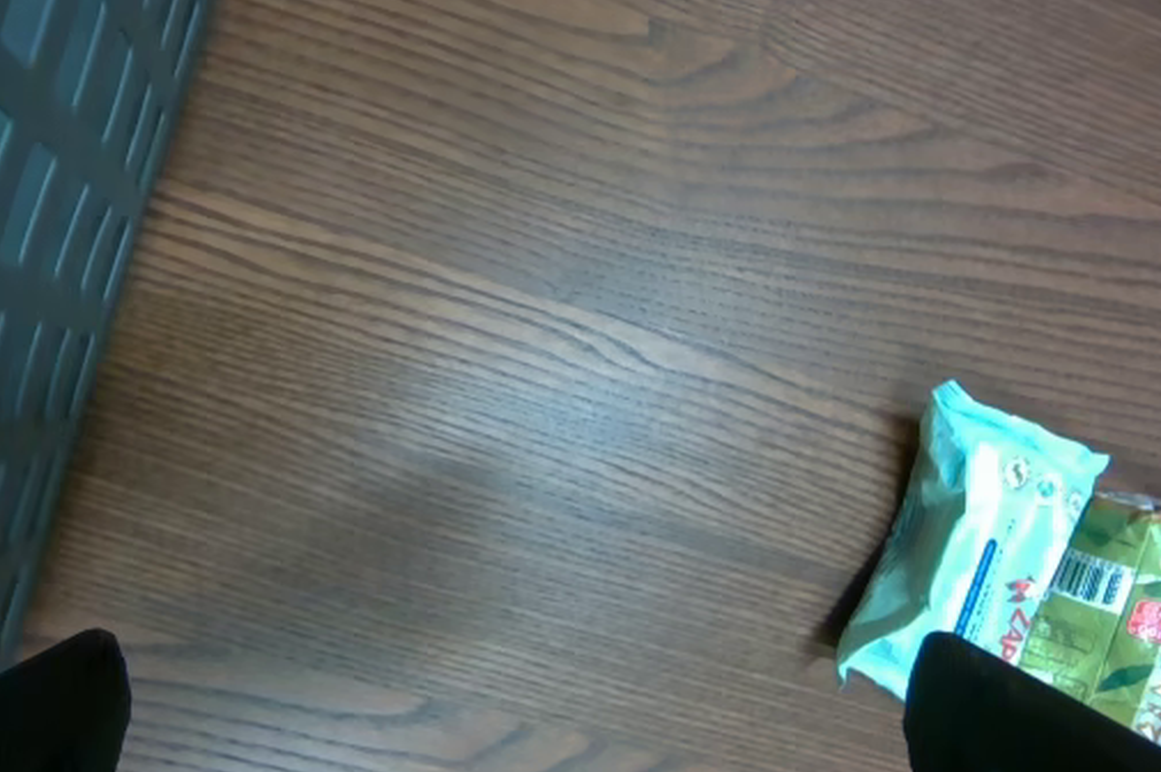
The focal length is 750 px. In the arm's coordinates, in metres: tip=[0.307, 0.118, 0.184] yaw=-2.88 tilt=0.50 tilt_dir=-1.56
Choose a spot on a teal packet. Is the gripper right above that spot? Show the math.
Teal packet: at (1003, 476)
Going straight down, the gripper lands at: (435, 511)
Gap right in the image ~ 0.213 m
Gap up in the image ~ 0.015 m
Image right, in the arm's axes = (cos(yaw), sin(yaw)) = (cos(-2.88), sin(-2.88)) = (-0.966, -0.259)
Image up, in the arm's axes = (-sin(yaw), cos(yaw)) = (0.259, -0.966)
Move = gap right * image right + gap up * image up = 0.213 * (-0.966, -0.259) + 0.015 * (0.259, -0.966) = (-0.202, -0.070) m
Target = tip + move = (0.307, 0.118) + (-0.202, -0.070) = (0.105, 0.048) m
Distance to move = sqrt((-0.202)**2 + (-0.070)**2) = 0.214 m
Lined up (within 0.02 m)? 0.214 >= 0.02, so no
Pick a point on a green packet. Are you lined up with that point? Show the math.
Green packet: at (1132, 642)
Going straight down, the gripper lands at: (435, 511)
Gap right in the image ~ 0.273 m
Gap up in the image ~ -0.050 m
Image right, in the arm's axes = (cos(yaw), sin(yaw)) = (cos(-2.88), sin(-2.88)) = (-0.966, -0.259)
Image up, in the arm's axes = (-sin(yaw), cos(yaw)) = (0.259, -0.966)
Move = gap right * image right + gap up * image up = 0.273 * (-0.966, -0.259) + (-0.050) * (0.259, -0.966) = (-0.277, -0.022) m
Target = tip + move = (0.307, 0.118) + (-0.277, -0.022) = (0.030, 0.096) m
Distance to move = sqrt((-0.277)**2 + (-0.022)**2) = 0.278 m
Lined up (within 0.02 m)? 0.278 >= 0.02, so no
